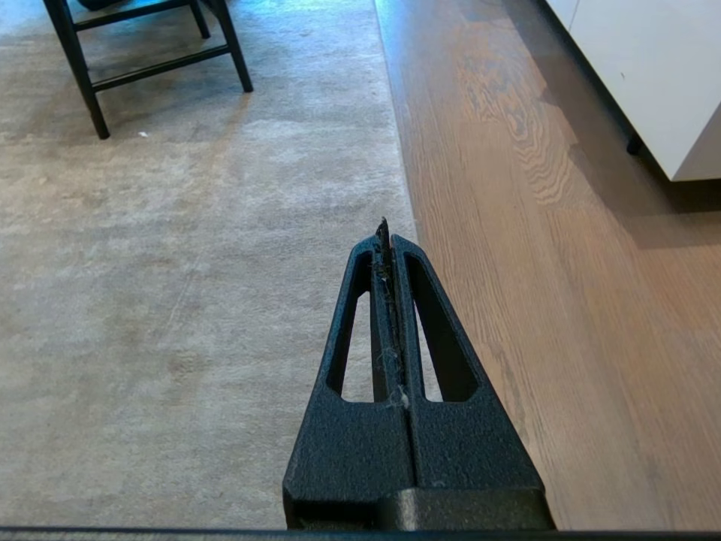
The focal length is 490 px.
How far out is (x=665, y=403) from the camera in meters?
0.770

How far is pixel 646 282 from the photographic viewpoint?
91.3cm

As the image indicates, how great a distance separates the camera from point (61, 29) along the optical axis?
102.4cm

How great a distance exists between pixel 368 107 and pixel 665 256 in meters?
0.764

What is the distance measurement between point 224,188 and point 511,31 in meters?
1.030

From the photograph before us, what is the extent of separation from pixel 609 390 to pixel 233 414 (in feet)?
1.974

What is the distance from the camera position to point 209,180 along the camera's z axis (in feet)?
3.639

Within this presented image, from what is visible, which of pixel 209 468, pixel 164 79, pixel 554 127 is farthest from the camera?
pixel 164 79

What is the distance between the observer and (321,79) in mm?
1360

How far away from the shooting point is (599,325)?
859 millimetres

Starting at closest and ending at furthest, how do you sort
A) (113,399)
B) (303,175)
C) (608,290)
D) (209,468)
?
(209,468) → (113,399) → (608,290) → (303,175)

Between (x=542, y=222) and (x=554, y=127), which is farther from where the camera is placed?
(x=554, y=127)

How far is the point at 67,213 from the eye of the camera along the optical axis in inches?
41.48

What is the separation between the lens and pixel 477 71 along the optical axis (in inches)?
53.98

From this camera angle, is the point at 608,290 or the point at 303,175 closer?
the point at 608,290

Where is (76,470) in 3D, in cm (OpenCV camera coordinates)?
(-43.6, 30.7, 72.2)

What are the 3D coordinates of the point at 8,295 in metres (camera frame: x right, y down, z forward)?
(-0.687, 0.049, 0.921)

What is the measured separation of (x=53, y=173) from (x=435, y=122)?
93.6 cm

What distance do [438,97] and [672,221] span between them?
0.627 meters

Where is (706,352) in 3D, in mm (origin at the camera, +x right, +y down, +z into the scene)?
(576, 137, 823)

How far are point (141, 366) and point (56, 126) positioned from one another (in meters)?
0.813

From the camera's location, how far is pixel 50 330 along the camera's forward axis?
87.0cm
